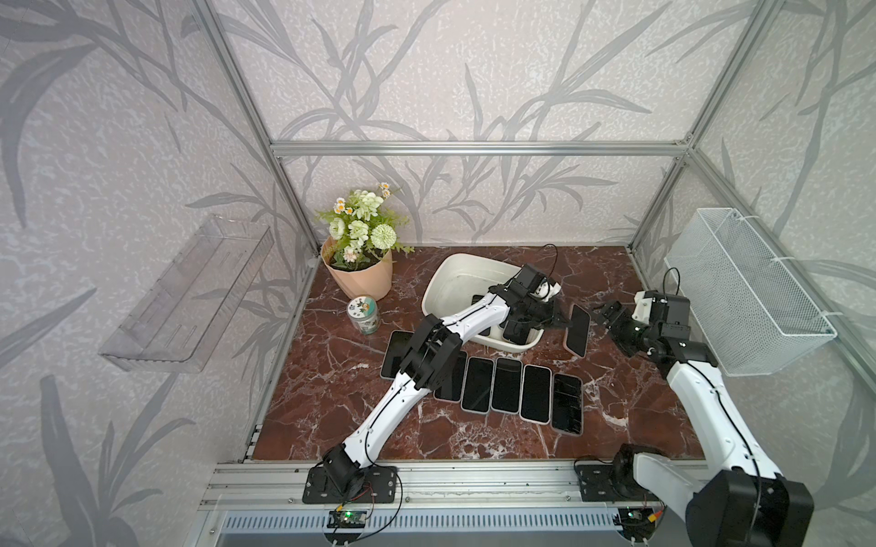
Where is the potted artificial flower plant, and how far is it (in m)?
(357, 254), 0.951 m
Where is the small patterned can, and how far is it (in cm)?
(363, 312), 94.9 cm
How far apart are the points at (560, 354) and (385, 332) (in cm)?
51.5
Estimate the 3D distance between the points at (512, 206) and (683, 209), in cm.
51.9
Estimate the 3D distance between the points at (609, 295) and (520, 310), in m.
0.45
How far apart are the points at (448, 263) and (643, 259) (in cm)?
73.3
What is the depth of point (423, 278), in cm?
114.1
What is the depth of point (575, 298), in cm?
108.7
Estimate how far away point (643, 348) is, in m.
0.67
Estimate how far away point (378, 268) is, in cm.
94.5
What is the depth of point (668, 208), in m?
1.10
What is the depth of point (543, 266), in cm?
118.2
